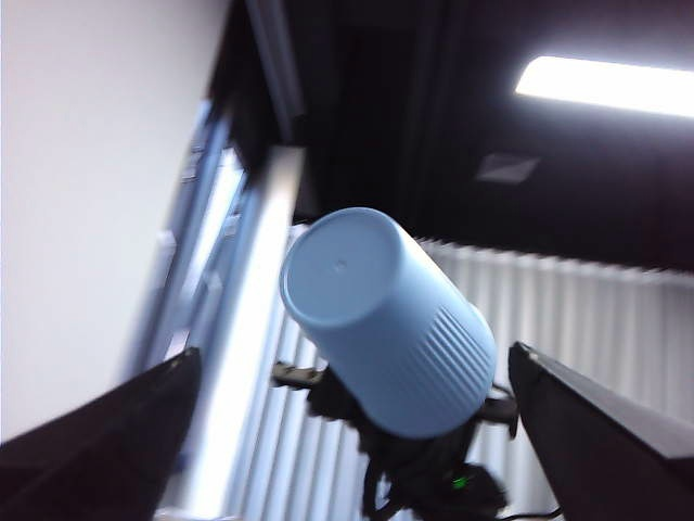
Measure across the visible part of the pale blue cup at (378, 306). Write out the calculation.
Physical size ~ 9.8 cm
Edges: (315, 224), (467, 421)
Apparent size = sqrt((467 - 315)**2 + (421 - 224)**2) = 249 px
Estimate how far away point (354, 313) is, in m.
0.172
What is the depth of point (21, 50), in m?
0.857
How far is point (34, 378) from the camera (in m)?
1.045
